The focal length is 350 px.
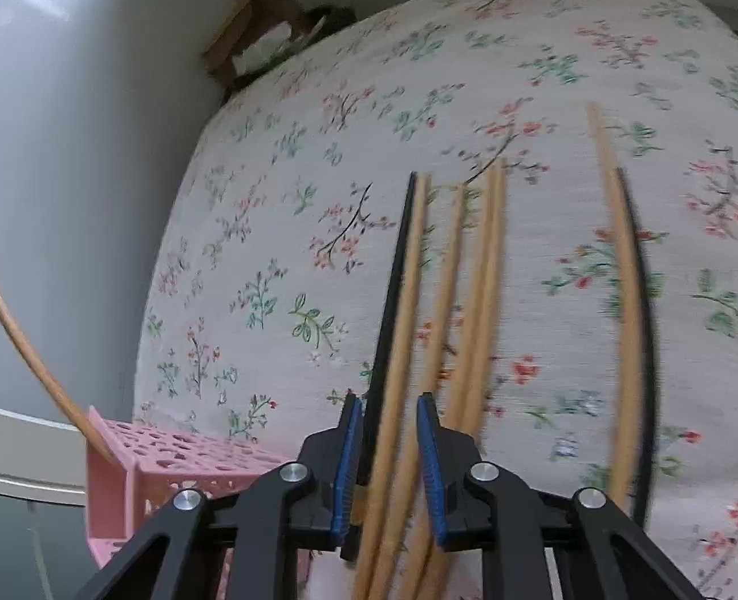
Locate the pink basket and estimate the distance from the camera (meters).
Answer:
[128,472], 0.082 meters

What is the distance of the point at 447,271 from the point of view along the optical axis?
154mm

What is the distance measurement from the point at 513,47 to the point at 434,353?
201mm

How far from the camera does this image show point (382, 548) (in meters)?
0.13

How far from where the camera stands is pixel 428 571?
0.11 metres

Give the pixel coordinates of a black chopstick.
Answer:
[389,308]

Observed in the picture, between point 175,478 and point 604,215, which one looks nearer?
point 175,478

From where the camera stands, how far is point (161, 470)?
9.3 centimetres

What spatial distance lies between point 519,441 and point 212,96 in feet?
2.29

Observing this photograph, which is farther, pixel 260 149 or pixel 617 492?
pixel 260 149

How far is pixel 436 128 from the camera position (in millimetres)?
185

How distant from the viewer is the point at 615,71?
130 millimetres

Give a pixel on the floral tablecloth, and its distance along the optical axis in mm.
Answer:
(294, 182), 240 mm

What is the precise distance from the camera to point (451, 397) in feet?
0.45

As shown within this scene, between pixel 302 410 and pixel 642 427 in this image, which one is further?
pixel 302 410

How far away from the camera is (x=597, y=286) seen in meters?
0.12

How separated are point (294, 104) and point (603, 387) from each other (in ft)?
1.04

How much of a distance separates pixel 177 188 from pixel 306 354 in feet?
1.52

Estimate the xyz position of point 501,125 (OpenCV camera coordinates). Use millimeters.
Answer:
(69, -94, 162)

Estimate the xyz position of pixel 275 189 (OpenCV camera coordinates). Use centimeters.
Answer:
(-7.1, -8.4, 25.1)
